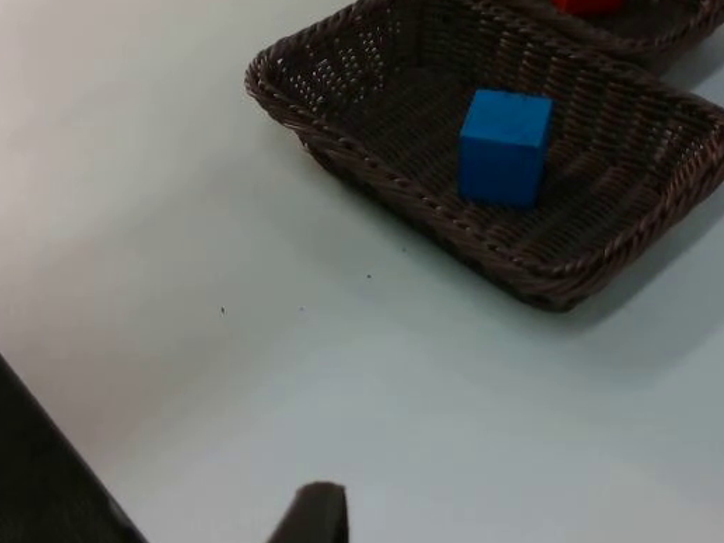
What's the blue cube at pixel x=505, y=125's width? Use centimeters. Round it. 5 centimeters.
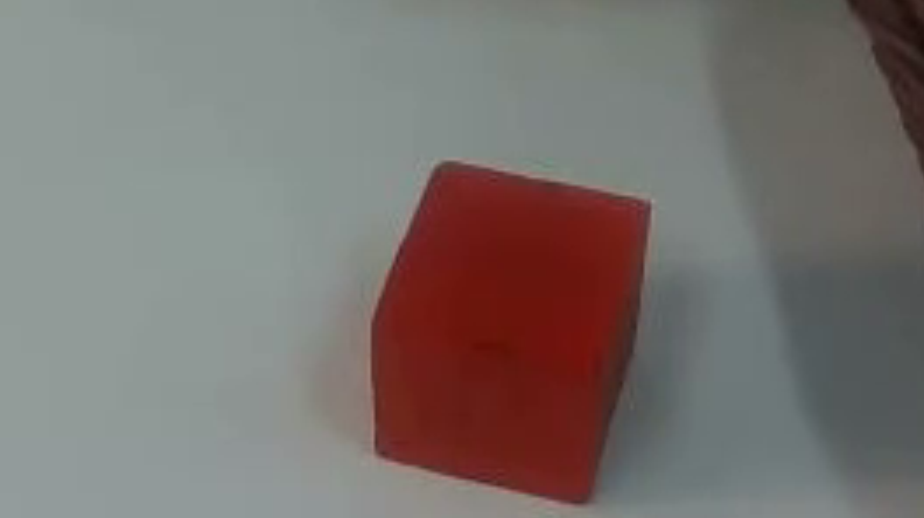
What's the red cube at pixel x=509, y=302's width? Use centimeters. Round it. 5 centimeters.
